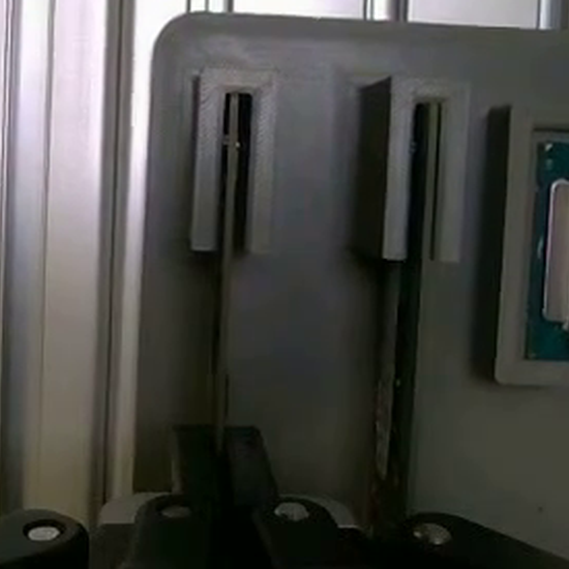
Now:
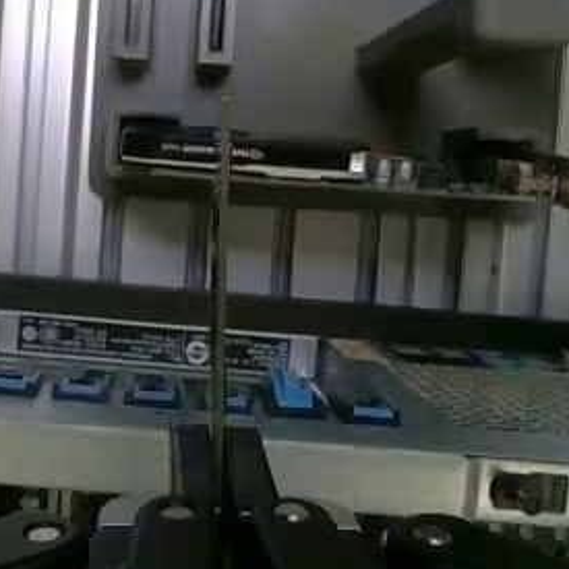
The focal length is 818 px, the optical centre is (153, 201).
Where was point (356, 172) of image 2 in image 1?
out of view
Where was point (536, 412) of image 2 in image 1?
out of view
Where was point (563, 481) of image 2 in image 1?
out of view
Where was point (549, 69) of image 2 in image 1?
out of view
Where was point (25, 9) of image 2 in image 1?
out of view
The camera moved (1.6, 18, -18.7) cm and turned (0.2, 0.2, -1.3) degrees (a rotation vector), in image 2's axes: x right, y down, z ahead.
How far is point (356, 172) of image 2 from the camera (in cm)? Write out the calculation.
Match in image 1: out of view, so can't triangulate
Depth by eye ≈ 29.3 cm
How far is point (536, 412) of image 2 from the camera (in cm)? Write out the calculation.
Match in image 1: out of view, so can't triangulate
Depth by eye ≈ 25.4 cm
